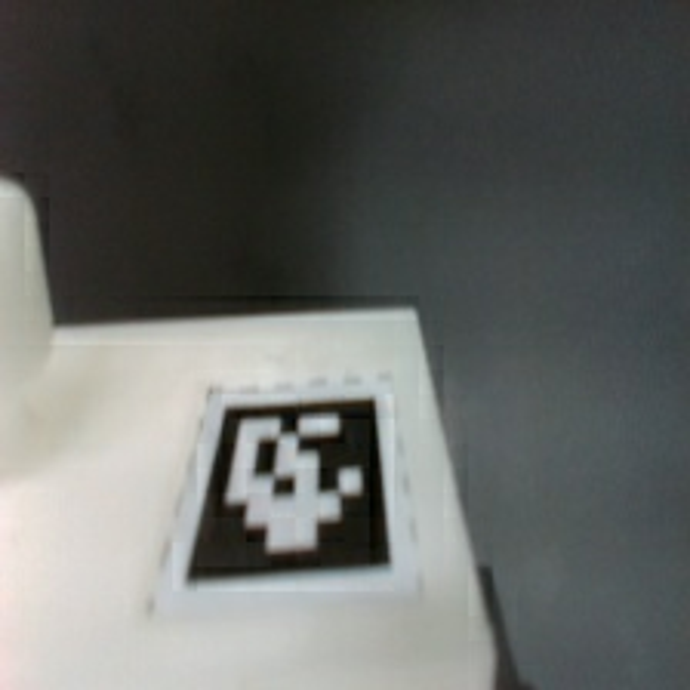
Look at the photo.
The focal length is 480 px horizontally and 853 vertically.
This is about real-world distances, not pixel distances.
Calculate the distance from pixel (170, 284) to pixel (586, 118). Tell me briefly.
About 11.3 centimetres, straight-line.

Relative to the camera, is pixel (629, 482) nearer than pixel (586, 118)? Reply YES or NO.
NO

Could you estimate how far pixel (284, 223) is from the camera? Tell me briefly.
It's roughly 13.0 centimetres from the lens.

How far do you reckon pixel (629, 482) is from pixel (657, 247)? Tell me briefly.
My estimate is 4.2 centimetres.

Is the separation between pixel (657, 247) and the camera under 30 centimetres? Reply YES or NO.
YES

Find the depth of pixel (103, 84). Tell me briefly.
I'd estimate 12.0 centimetres.

Depth to pixel (170, 284), please. Tell me briefly.
I'd say 13.2 centimetres.

